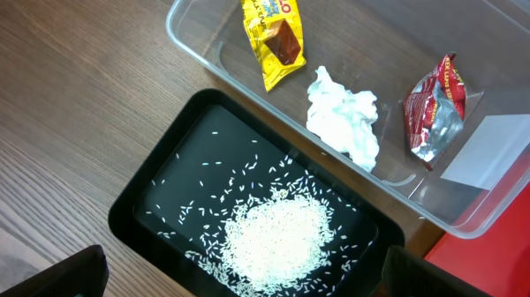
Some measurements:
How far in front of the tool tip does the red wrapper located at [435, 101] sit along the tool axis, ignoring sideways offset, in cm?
That'd be 20.4 centimeters.
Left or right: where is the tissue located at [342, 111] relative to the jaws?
I'd say right.
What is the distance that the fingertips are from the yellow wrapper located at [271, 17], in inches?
approx 9.7 inches
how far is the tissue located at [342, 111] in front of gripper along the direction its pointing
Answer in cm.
21.7 centimeters.
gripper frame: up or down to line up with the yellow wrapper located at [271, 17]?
It's up in the gripper's frame.
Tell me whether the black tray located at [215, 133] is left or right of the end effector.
That's left.
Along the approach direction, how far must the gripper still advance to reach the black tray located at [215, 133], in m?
0.239 meters along the approach axis.
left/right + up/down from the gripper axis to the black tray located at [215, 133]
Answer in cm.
Go 3.8 centimeters to the left and 4.6 centimeters down.
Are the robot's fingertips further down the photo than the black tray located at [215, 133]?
Yes.
